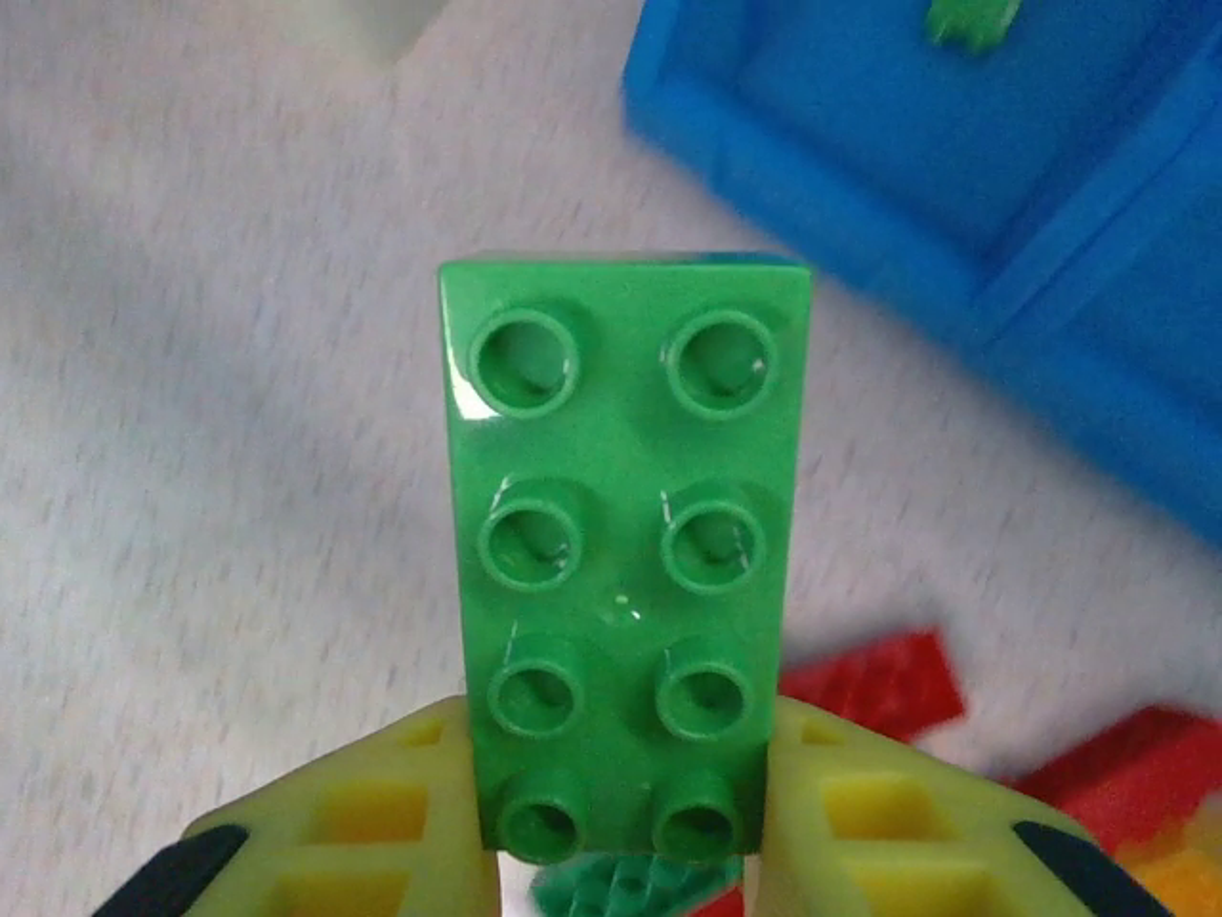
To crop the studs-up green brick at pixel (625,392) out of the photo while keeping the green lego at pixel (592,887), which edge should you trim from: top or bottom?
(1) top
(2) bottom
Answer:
1
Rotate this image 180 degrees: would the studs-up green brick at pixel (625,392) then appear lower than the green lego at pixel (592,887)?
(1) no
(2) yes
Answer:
2
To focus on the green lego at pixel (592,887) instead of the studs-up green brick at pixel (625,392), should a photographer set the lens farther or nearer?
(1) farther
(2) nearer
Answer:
1
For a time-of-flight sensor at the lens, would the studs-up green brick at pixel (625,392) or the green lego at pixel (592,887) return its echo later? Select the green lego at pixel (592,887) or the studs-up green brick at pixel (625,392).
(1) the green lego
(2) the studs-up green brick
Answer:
1
